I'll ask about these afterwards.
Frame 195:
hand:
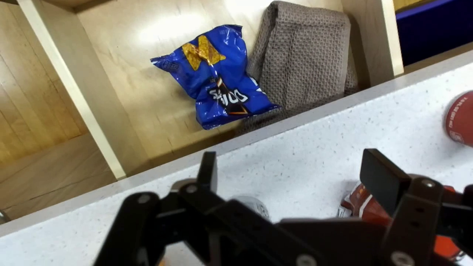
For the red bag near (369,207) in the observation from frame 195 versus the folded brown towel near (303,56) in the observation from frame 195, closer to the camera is the red bag.
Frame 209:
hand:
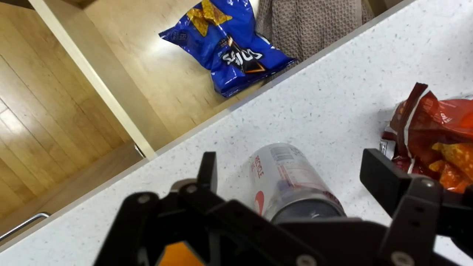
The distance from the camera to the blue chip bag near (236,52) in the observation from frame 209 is 33.1 cm.
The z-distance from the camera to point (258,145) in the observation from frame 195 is 26.3 cm.
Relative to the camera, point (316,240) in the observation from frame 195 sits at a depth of 8.8 cm.
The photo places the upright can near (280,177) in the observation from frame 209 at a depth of 19.0 cm.
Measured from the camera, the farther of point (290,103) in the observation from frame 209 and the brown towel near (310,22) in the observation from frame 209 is the brown towel near (310,22) in the observation from frame 209.
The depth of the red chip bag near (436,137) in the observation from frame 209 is 21.6 cm.
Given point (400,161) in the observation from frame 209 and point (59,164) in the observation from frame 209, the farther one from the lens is point (59,164) in the observation from frame 209.
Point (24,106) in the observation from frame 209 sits 109.2 cm from the camera.
